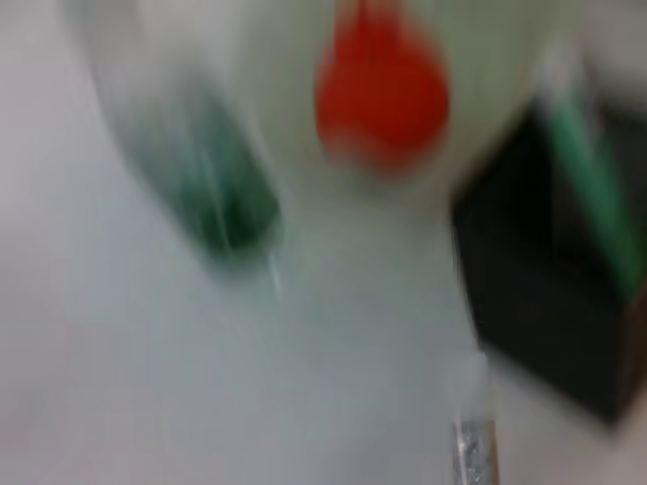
Q: Estimate the true distance between the spot at pixel x=343, y=264 and the spot at pixel x=578, y=438. In centimetres, please. No need to be exact. Number only.
A: 18
Q: So how far away from us is the spot at pixel x=332, y=263 in this picture in centimetres? No need to be exact. Number only.
A: 42
Q: Can you measure the spot at pixel x=332, y=263 to the spot at pixel x=262, y=281 in centimetres? No need to be exact. Number only.
A: 5
Q: If I drew a straight line from the spot at pixel x=82, y=414 to the spot at pixel x=345, y=451, how long would it be in centimetres? No need to be exact. Number only.
A: 21
